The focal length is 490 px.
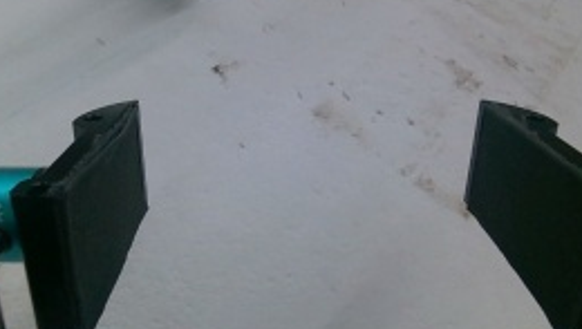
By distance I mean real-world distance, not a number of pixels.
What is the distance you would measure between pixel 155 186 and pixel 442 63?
0.490 ft

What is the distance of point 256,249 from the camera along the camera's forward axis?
0.558 ft

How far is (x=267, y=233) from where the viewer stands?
0.571 ft

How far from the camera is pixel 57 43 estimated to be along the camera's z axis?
215 mm

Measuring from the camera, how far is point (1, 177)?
0.077m

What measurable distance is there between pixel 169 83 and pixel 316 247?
0.096 m

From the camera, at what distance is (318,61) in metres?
0.229

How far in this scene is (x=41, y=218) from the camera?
0.070m

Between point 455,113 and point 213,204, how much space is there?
4.59 inches

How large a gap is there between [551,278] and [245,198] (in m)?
0.113

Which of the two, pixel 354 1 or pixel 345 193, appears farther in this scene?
pixel 354 1

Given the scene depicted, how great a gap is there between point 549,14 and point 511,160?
0.735 feet

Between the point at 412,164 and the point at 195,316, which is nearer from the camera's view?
the point at 195,316

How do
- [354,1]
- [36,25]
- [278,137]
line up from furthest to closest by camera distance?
[354,1], [36,25], [278,137]

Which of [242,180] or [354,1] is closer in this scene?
[242,180]

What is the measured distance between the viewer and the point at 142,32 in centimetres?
22.7

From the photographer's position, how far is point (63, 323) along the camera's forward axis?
0.247ft

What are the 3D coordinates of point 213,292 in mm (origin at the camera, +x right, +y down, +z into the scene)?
(-25, 41, 160)

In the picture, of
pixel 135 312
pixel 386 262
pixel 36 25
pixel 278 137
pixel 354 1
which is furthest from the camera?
pixel 354 1

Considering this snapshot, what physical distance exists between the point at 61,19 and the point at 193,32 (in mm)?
64

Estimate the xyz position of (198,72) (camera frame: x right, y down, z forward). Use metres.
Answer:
(-0.042, -0.041, 0.215)

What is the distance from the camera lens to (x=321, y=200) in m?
0.185

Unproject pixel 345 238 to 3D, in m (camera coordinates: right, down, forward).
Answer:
(0.019, 0.026, 0.177)
